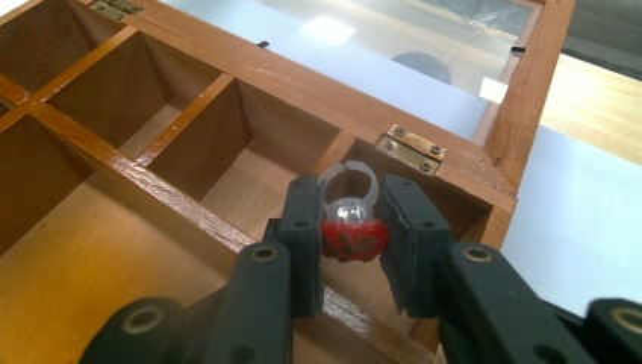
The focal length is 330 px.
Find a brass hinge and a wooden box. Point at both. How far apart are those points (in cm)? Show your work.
Brass hinge: pixel (400, 144), depth ≈ 13.3 cm
Wooden box: pixel (100, 167), depth ≈ 13.9 cm
Offset across the image ≈ 12.6 cm
Depth offset = 13.9 - 13.3 = 0.6 cm
Total distance = √(offset across the image² + depth offset²) = √(12.6² + 0.6²) = 12.6 cm
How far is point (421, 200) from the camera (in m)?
0.086
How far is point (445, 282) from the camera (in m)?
0.068
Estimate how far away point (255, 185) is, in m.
0.177
